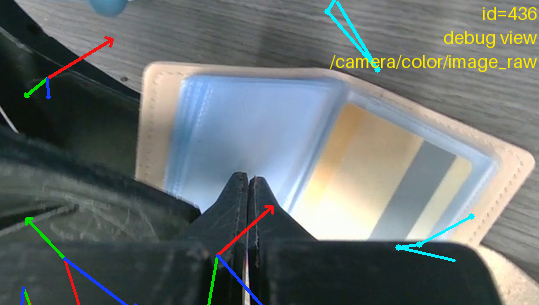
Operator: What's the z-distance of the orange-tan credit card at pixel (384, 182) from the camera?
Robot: 15.1 cm.
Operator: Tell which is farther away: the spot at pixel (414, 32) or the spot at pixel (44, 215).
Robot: The spot at pixel (414, 32).
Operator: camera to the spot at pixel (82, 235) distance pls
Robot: 10.6 cm.
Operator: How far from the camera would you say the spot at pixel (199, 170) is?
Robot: 13.8 cm.
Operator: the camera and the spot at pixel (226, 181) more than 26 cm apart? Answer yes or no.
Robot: No.
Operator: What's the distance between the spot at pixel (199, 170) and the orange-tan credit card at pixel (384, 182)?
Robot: 7.5 cm.
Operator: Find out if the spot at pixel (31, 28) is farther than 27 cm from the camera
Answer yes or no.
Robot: No.
